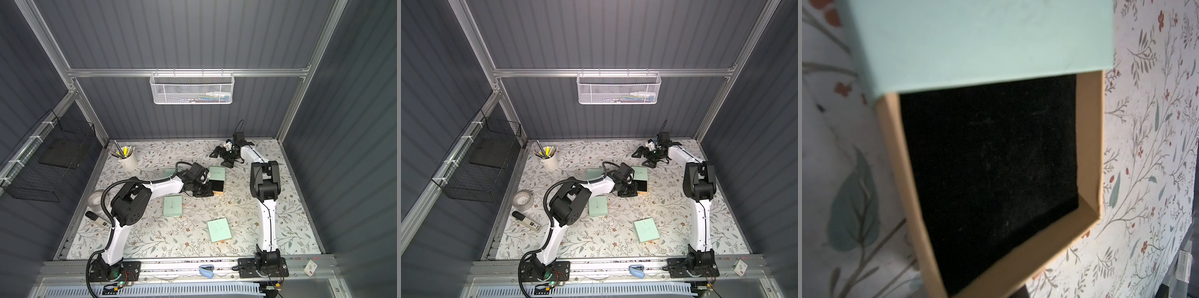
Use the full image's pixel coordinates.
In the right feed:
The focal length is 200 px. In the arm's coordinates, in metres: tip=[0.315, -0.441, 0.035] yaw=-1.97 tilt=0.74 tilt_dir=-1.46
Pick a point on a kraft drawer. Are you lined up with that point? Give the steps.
Kraft drawer: at (989, 171)
Spot straight below the gripper: (993, 262)
Error right in the image: about -0.011 m
Error up in the image: about 0.050 m
Image right, in the arm's axes = (cos(yaw), sin(yaw)) = (cos(-1.97), sin(-1.97)) = (-0.389, -0.921)
Image up, in the arm's axes = (-sin(yaw), cos(yaw)) = (0.921, -0.389)
Move = error right * image right + error up * image up = -0.011 * (-0.389, -0.921) + 0.050 * (0.921, -0.389) = (0.050, -0.009) m
New position = tip + move = (0.315, -0.441) + (0.050, -0.009) = (0.365, -0.450) m
Length of the move = sqrt(0.050^2 + (-0.009)^2) = 0.051 m
Lined up (within 0.02 m)? 0.051 >= 0.02, so no
